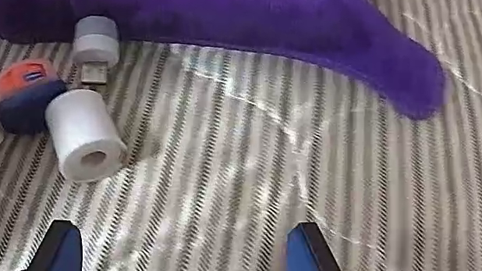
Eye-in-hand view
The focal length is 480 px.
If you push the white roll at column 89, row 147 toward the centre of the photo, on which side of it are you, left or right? left
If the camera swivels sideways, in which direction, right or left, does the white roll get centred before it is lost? left
